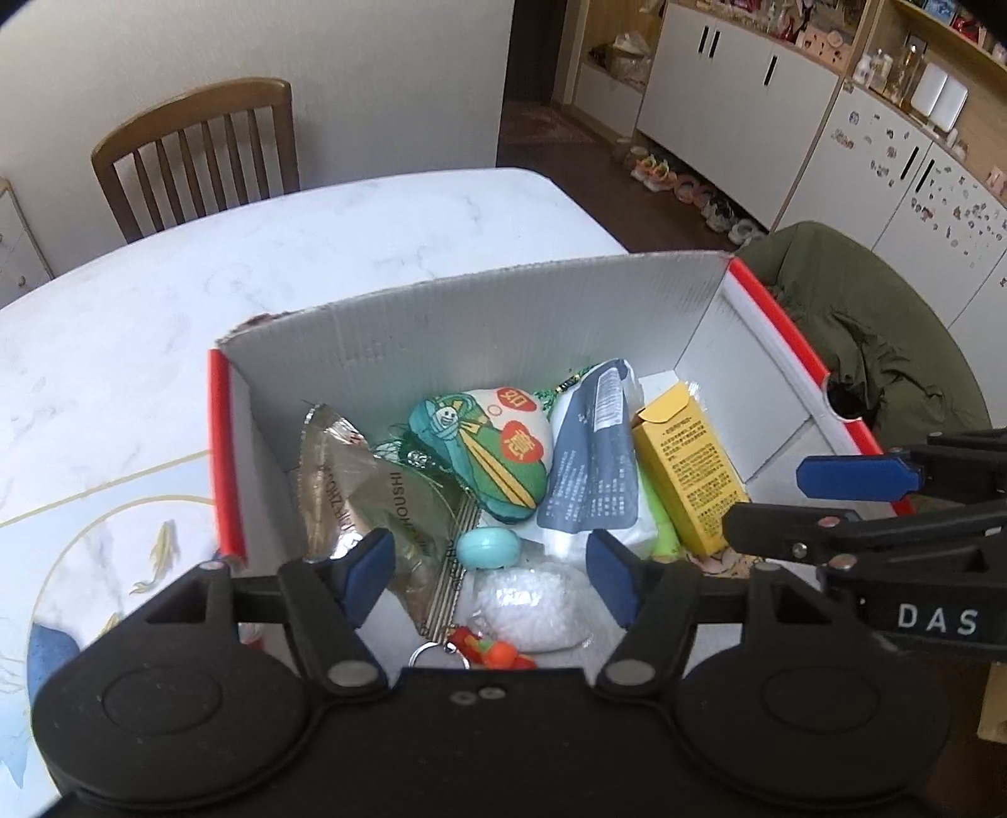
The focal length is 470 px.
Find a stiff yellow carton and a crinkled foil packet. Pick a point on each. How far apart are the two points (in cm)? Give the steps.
Stiff yellow carton: pixel (680, 452), depth ≈ 20.1 cm
Crinkled foil packet: pixel (351, 493), depth ≈ 20.3 cm
Difference across the image ≈ 14.9 cm
Depth difference = 20.3 − 20.1 = 0.2 cm
Distance = √(difference across the image² + depth difference²) = √(14.9² + 0.2²) = 14.9 cm
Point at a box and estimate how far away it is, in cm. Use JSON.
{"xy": [697, 316], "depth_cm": 28.0}
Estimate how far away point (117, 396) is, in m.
0.271
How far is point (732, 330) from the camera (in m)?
0.259
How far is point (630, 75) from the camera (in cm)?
191.6
